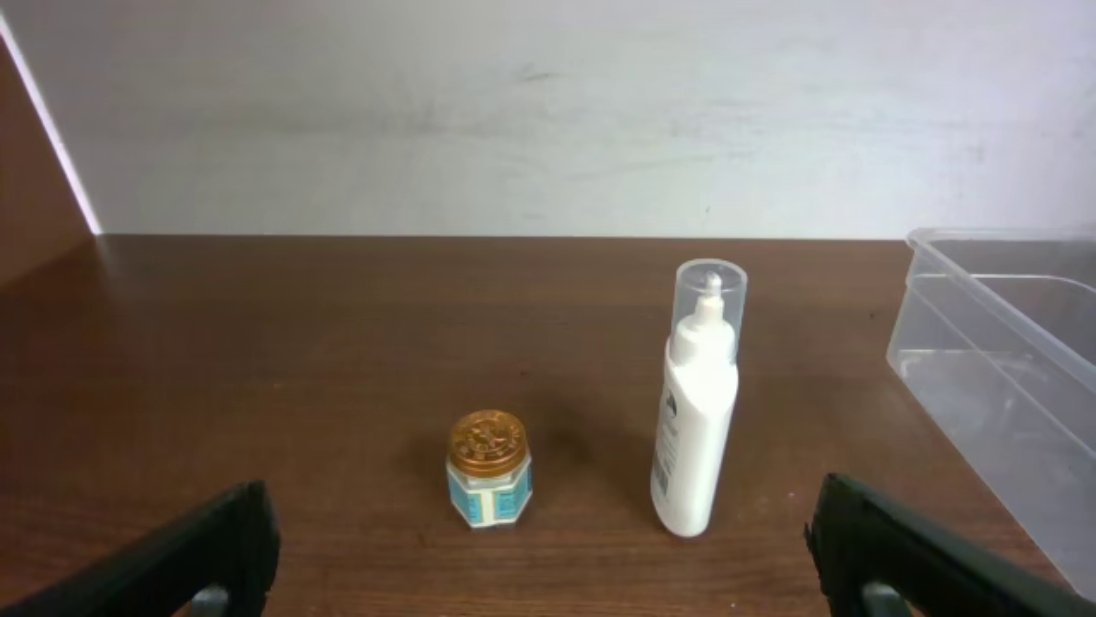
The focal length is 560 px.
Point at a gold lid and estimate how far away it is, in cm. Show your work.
Location: (488, 448)
Opposite edges: (449, 443), (526, 443)
Size in pixels = 526 - 449 = 77 px
True size: about 3.8 cm
Depth = focal length * true size / size in pixels = 560 * 3.8 / 77 = 27.6 cm
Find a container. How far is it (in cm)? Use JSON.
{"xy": [990, 353], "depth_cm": 31.1}
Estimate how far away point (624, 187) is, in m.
0.603
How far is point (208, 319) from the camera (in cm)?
48.5
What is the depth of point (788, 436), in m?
0.351
